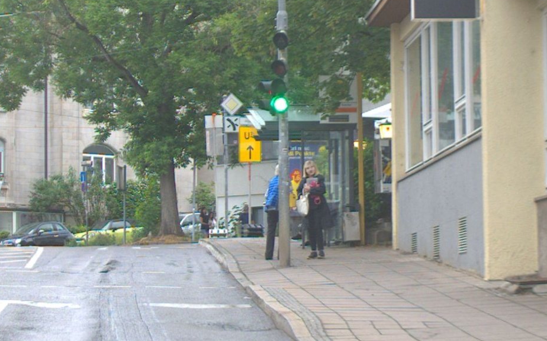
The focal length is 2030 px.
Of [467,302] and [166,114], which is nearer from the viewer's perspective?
[467,302]

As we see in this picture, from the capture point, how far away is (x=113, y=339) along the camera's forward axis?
1832cm

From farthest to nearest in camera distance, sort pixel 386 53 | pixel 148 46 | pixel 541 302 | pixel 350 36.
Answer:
pixel 148 46
pixel 350 36
pixel 386 53
pixel 541 302

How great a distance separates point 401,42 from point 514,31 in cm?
1280

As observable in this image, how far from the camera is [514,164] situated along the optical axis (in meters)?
25.6

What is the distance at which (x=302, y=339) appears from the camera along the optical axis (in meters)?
18.8

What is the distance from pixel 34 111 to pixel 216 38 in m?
13.3

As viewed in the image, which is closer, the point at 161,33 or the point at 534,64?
the point at 534,64

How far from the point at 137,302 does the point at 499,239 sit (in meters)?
5.18

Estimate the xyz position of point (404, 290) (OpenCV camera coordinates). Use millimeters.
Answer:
(1611, 1479, 25185)

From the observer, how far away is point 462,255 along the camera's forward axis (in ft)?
98.1

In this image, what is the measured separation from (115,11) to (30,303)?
45813mm

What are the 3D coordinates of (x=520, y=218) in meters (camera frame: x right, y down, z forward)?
(3.09, 0.60, 25.63)

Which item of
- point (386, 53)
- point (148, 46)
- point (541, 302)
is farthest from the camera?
point (148, 46)

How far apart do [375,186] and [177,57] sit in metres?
33.5

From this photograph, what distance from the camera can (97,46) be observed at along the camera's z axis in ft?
241

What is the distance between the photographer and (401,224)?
39.0m

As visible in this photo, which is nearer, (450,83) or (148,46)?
(450,83)

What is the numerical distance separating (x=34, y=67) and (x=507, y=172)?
52.1 meters

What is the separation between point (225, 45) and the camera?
222 ft

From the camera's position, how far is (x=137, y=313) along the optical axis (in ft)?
71.1

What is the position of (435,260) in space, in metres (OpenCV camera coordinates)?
(2.47, 1.37, 31.20)

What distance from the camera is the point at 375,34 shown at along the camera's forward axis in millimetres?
37392
